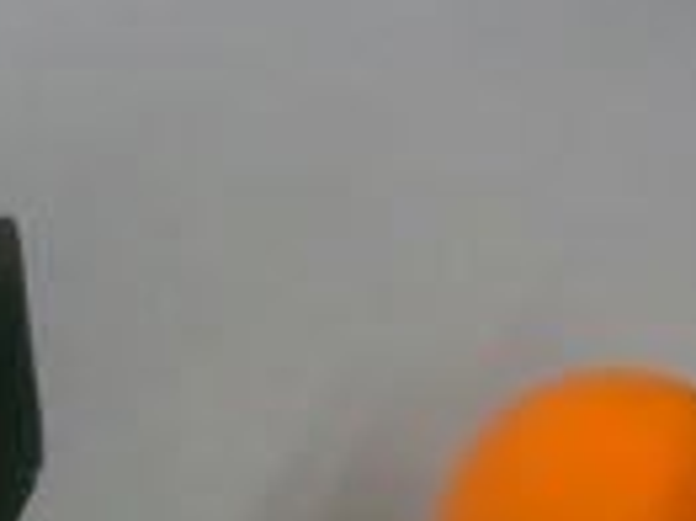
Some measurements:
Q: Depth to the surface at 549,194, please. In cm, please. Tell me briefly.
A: The z-distance from the camera to the surface at 549,194 is 19.0 cm.
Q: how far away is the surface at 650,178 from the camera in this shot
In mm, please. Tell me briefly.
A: Seen from the camera, the surface at 650,178 lies at a depth of 194 mm.
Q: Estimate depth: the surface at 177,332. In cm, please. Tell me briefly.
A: Measured from the camera, the surface at 177,332 is 16.7 cm away.
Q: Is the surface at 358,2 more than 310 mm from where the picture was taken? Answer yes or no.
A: No
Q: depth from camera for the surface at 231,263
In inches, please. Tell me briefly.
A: In camera coordinates, the surface at 231,263 has a depth of 6.9 in.
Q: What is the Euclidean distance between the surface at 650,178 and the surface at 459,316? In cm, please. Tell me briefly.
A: A string stretched from the surface at 650,178 to the surface at 459,316 would measure 4.7 cm.
